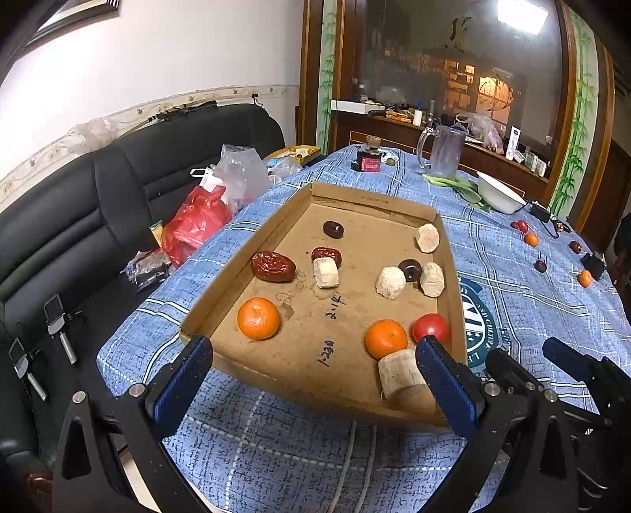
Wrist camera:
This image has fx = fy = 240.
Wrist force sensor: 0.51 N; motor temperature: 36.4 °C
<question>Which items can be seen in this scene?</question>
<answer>The scene contains a cardboard tray with fruit and pale chunks, a table with a blue patterned cloth, a black sofa, plastic bags, a pitcher, a white bowl and black gripper parts.</answer>
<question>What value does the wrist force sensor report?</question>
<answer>0.51 N</answer>
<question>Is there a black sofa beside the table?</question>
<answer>Yes, a black sofa stands beside the table.</answer>
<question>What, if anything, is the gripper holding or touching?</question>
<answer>Nothing is visibly held.</answer>
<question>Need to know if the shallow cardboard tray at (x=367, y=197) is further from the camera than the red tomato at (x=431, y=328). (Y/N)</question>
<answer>Y</answer>
